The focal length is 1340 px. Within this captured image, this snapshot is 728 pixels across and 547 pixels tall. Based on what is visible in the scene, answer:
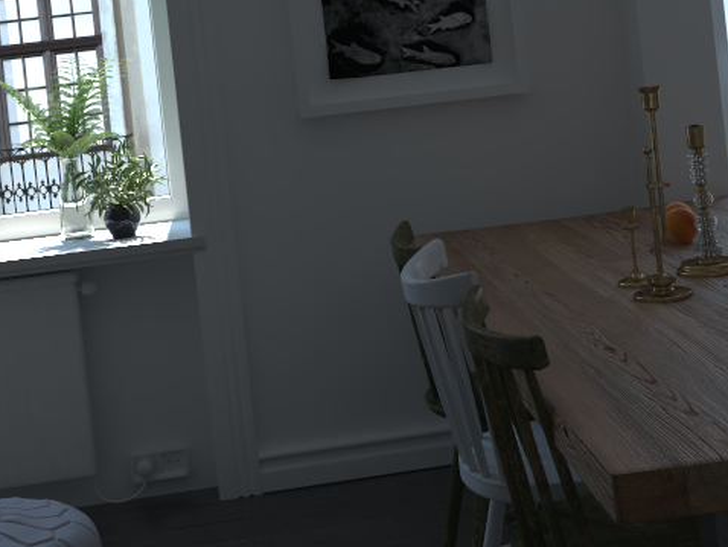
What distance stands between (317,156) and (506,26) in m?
0.69

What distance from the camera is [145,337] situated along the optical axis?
4.13 metres

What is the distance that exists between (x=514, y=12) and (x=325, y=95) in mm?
613

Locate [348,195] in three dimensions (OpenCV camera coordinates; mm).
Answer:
(-47, -230, 3997)

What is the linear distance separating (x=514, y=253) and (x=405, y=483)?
972 millimetres

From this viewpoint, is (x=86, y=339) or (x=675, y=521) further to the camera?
(x=86, y=339)

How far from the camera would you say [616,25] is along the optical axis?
157 inches

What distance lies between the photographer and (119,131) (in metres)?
4.40

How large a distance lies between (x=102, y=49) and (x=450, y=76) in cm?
118

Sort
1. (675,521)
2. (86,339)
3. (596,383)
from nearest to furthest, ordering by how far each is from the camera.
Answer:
(596,383)
(675,521)
(86,339)

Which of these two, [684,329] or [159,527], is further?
[159,527]

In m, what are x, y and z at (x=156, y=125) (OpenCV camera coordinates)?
(-0.68, -0.48, 4.40)

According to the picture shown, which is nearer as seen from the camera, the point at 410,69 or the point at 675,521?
the point at 675,521

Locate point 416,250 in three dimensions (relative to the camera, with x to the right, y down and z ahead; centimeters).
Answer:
(11, -5, 292)

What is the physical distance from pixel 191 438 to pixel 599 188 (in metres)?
1.44

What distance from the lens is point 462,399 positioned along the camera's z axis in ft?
8.29

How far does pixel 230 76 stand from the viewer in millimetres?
3916

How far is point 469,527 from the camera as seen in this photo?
11.8ft

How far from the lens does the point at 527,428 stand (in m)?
2.03

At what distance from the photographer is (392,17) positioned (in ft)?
12.9

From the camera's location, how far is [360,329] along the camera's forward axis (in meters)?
4.06

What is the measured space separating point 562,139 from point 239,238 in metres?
1.01

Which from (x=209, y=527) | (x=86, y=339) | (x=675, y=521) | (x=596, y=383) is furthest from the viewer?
(x=86, y=339)
